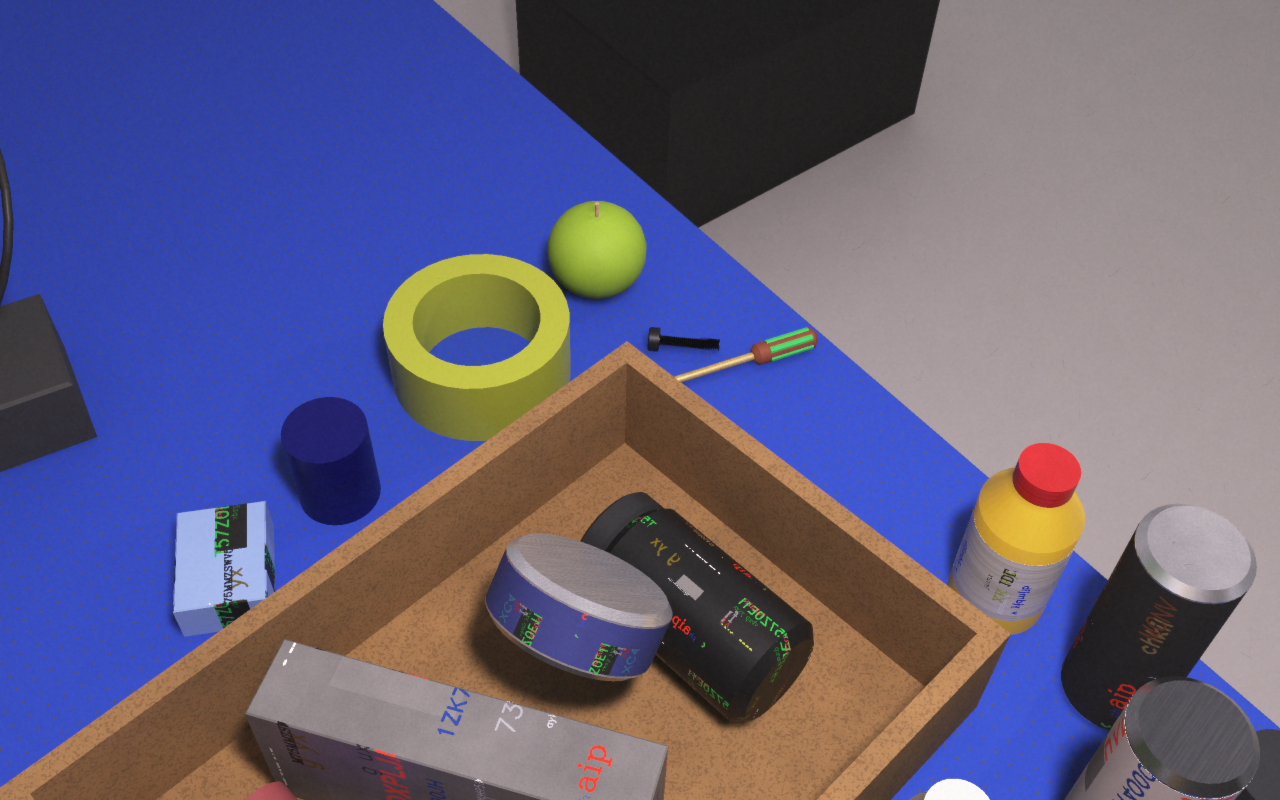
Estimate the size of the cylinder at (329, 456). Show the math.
Real span ≈ 7.2 cm
Endpoints: (317, 398), (344, 523)
Apparent span = sqrt((344 - 317)^2 + (523 - 398)^2) = 128 px
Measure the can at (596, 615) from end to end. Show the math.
Real span ≈ 8.2 cm
Endpoints: (496, 573), (660, 643)
Apparent span = sqrt((660 - 496)^2 + (643 - 573)^2) = 178 px
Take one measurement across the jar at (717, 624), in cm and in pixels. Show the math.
Real span ≈ 12.9 cm
Endpoints: (598, 517), (788, 688)
Apparent span = sqrt((788 - 598)^2 + (688 - 517)^2) = 256 px
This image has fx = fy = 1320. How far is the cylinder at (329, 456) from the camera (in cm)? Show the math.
Depth = focal length * real span / apparent span = 1320 * 7.2 / 128 = 74.2 cm
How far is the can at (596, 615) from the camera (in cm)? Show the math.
Depth = focal length * real span / apparent span = 1320 * 8.2 / 178 = 60.8 cm
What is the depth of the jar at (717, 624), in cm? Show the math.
Depth = focal length * real span / apparent span = 1320 * 12.9 / 256 = 66.5 cm
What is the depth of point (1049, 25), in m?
2.472
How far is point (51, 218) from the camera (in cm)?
90.3
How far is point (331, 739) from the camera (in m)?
0.571
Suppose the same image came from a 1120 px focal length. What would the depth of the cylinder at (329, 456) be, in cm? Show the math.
Depth = focal length * real span / apparent span = 1120 * 7.2 / 128 = 63.0 cm
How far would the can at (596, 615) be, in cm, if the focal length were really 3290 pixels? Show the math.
Depth = focal length * real span / apparent span = 3290 * 8.2 / 178 = 151.6 cm
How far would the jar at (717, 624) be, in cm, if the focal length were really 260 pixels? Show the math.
Depth = focal length * real span / apparent span = 260 * 12.9 / 256 = 13.1 cm
